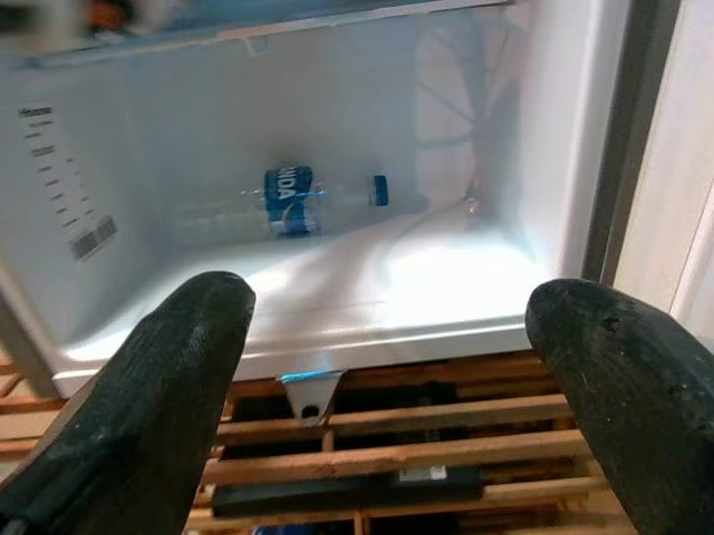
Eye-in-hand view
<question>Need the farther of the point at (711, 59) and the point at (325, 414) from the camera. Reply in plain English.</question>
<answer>I'd go with the point at (325, 414).</answer>
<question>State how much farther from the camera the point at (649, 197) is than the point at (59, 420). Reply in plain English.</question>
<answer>Looks like 5.7 inches.</answer>
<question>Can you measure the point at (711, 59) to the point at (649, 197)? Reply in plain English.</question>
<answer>It comes to 2.4 inches.</answer>
